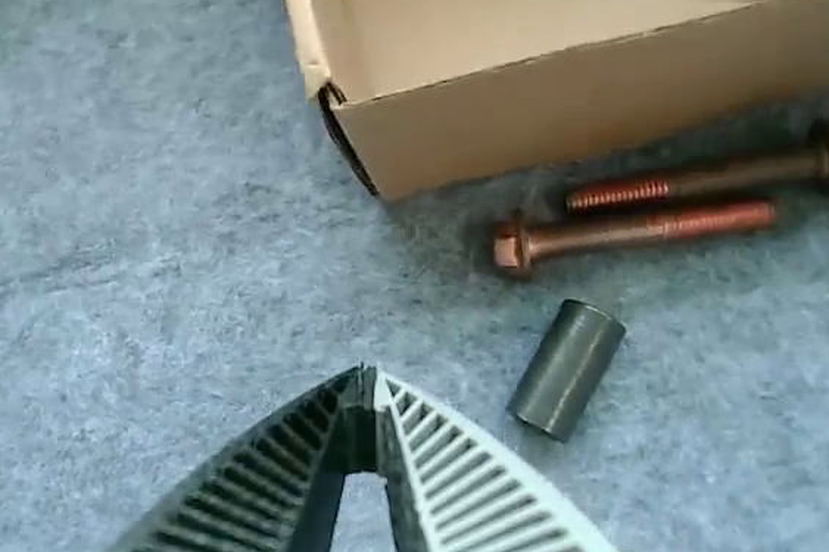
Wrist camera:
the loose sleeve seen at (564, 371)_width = 1.7 cm
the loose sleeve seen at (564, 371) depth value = 16.5 cm
